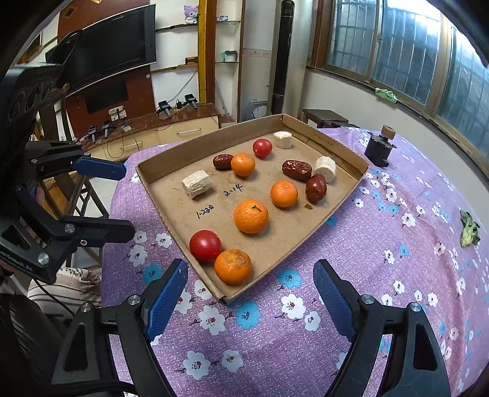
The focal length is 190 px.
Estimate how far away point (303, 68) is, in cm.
143.3
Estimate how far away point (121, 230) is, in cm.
10.3
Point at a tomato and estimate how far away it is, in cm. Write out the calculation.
Pixel: (205, 245)
Opposite edges: (191, 236), (218, 256)
Size in the image = sqrt((218 - 191)^2 + (256 - 236)^2) = 34 px
True size ≈ 3.0 cm
Distance from the camera = focal length * true size / size in the image = 190 * 3.0 / 34 = 16.8 cm
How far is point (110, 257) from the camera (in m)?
0.17
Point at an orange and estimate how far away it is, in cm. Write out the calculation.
Pixel: (232, 266)
Opposite edges: (217, 256), (249, 277)
Size in the image = sqrt((249 - 217)^2 + (277 - 256)^2) = 38 px
True size ≈ 3.2 cm
Distance from the camera = focal length * true size / size in the image = 190 * 3.2 / 38 = 16.0 cm
